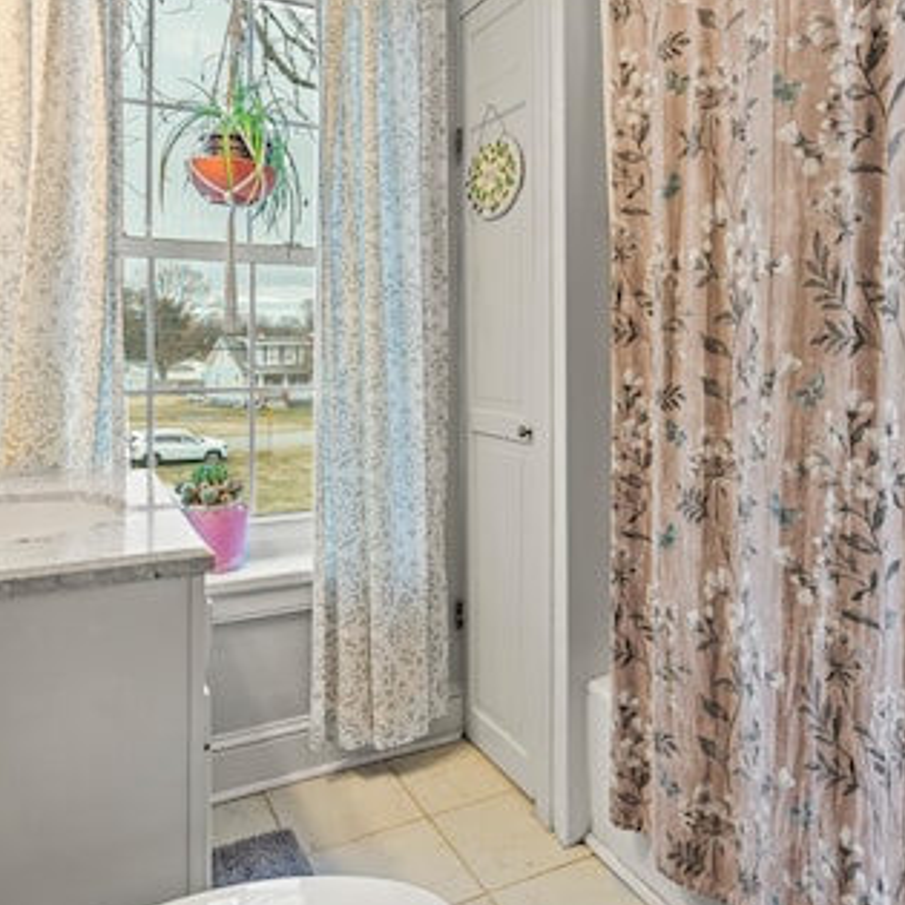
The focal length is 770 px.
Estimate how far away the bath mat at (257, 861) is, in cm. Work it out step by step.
Edge pixels: (212, 868), (308, 856)
Physical size ≈ 23.2 cm
Size in the image = √((308 − 212)² + (868 − 856)²) = 97 px
Distance = focal length × physical size / size in the image = 770 × 23.2 / 97 = 184.2 cm
